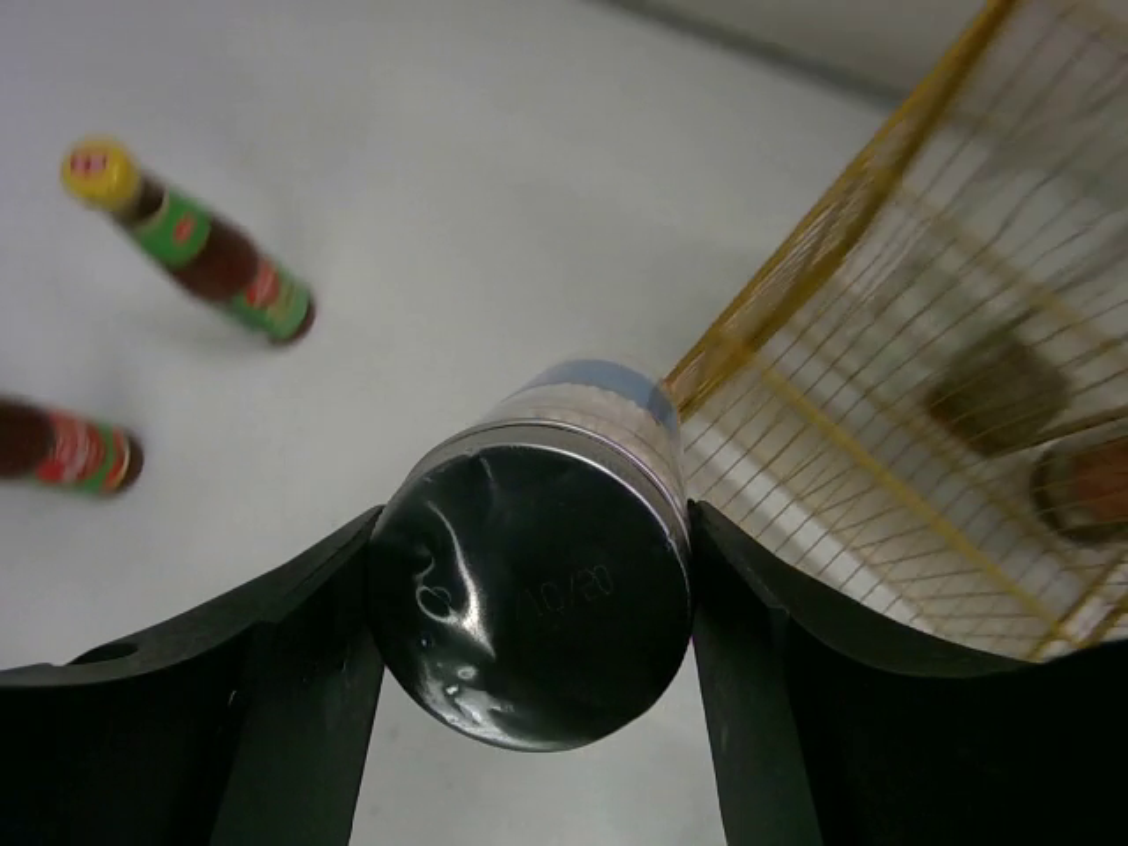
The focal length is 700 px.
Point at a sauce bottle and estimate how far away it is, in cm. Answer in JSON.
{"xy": [205, 254], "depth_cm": 38.5}
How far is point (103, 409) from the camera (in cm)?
50.4
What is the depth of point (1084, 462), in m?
0.343
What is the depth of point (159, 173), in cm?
54.3
